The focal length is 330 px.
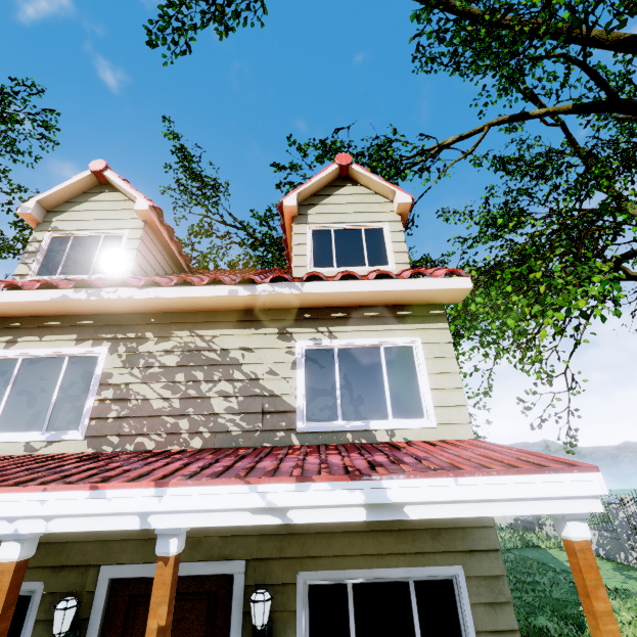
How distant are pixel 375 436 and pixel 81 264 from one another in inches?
235

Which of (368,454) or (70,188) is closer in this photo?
(368,454)

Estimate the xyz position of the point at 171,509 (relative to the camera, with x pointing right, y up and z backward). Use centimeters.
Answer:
(-111, -145, -248)

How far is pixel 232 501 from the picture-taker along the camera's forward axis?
8.19ft

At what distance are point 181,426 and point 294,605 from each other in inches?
103

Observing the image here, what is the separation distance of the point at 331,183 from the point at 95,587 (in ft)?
24.0

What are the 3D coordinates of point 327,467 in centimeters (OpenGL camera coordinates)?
(8, -131, -288)

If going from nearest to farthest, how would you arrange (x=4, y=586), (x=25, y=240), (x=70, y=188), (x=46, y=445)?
(x=4, y=586) → (x=46, y=445) → (x=70, y=188) → (x=25, y=240)

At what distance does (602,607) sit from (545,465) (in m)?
0.94

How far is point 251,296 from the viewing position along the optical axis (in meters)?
5.13

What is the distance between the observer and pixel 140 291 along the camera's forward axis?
5130 mm

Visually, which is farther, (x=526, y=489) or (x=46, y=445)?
(x=46, y=445)

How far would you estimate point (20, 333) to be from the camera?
535 cm

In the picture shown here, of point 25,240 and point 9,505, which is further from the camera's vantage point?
point 25,240

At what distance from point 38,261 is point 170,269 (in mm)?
2280

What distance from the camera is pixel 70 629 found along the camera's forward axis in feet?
12.0

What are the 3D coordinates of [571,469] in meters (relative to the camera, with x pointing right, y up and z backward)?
(2.00, -1.19, -2.58)

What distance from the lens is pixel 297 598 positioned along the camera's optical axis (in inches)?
150

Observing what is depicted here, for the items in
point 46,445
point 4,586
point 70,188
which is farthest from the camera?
point 70,188

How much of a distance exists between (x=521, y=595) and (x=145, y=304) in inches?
547

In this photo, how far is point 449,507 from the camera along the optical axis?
253cm

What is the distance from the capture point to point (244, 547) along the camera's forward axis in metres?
4.05

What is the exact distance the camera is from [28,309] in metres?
5.28
